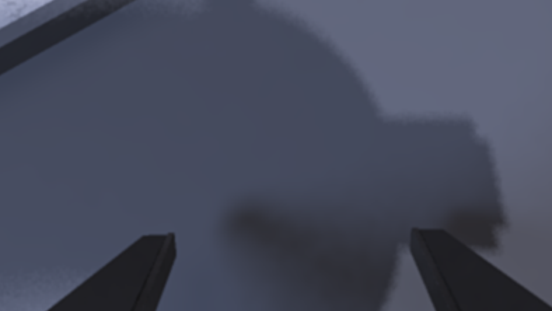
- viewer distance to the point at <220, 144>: 14 cm.
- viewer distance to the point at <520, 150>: 13 cm.
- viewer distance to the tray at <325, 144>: 13 cm.
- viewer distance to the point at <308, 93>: 14 cm.
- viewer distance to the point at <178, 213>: 13 cm.
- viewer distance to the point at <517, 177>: 13 cm.
